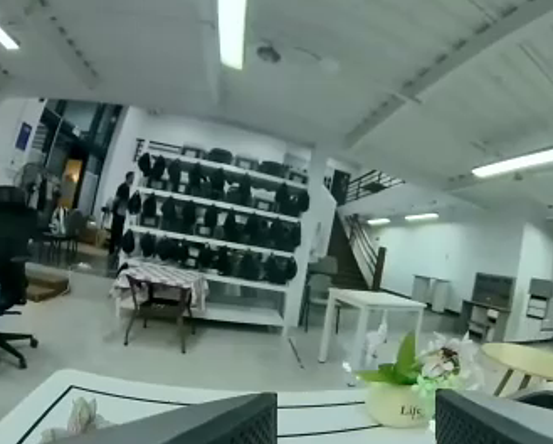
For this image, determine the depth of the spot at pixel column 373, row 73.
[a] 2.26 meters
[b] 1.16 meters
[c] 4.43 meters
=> [a] 2.26 meters
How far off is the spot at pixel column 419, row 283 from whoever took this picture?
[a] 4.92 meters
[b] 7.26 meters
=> [a] 4.92 meters
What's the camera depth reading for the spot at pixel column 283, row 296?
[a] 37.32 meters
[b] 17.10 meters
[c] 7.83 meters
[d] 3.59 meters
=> [d] 3.59 meters
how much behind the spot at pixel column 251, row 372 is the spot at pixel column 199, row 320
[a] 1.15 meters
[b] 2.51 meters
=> [a] 1.15 meters
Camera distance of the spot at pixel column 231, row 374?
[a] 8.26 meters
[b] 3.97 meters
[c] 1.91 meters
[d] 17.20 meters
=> [c] 1.91 meters
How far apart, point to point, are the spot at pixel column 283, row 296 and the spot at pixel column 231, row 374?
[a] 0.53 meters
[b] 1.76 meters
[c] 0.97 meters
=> [b] 1.76 meters
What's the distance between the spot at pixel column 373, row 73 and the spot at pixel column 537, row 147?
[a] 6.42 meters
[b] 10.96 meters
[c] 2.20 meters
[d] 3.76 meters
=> [c] 2.20 meters
